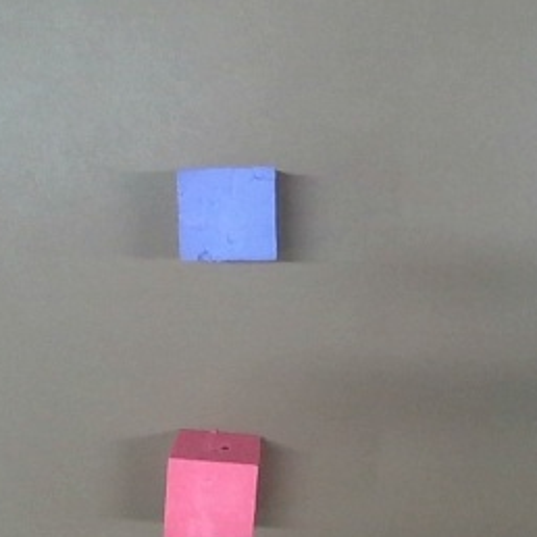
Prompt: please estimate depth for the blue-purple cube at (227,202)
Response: Approx. 0.51 m

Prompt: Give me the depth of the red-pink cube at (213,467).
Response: Approx. 0.53 m

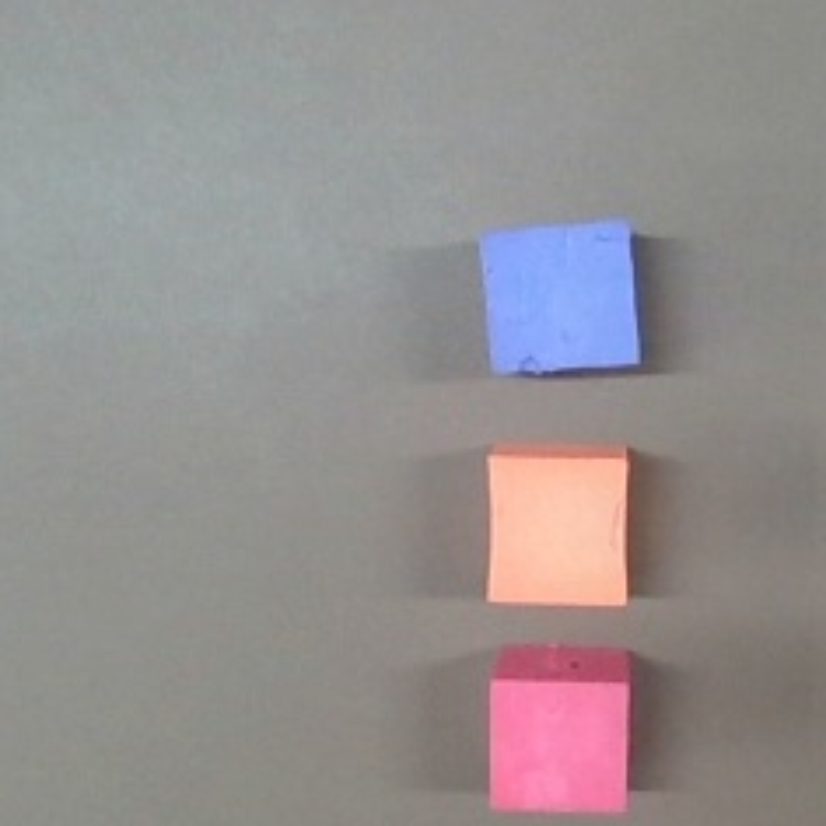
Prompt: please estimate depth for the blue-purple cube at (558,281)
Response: Approx. 0.56 m

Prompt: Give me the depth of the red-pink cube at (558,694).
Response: Approx. 0.59 m

